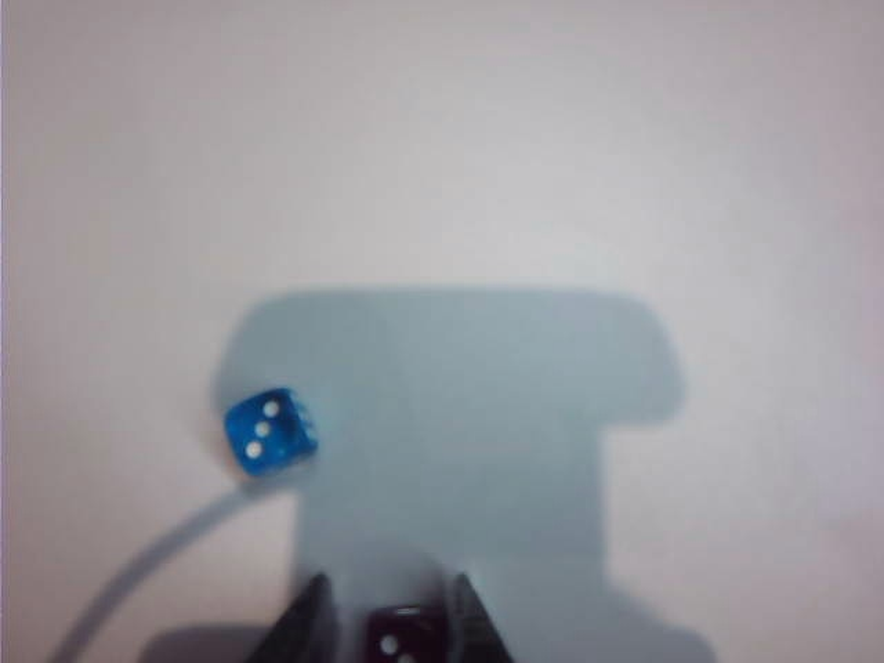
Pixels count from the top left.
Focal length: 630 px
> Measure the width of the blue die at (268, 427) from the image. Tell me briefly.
The real-world width of the blue die at (268, 427) is close to 0.013 m.
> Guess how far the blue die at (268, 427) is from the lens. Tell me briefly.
The range from the camera to the blue die at (268, 427) is 0.103 m.
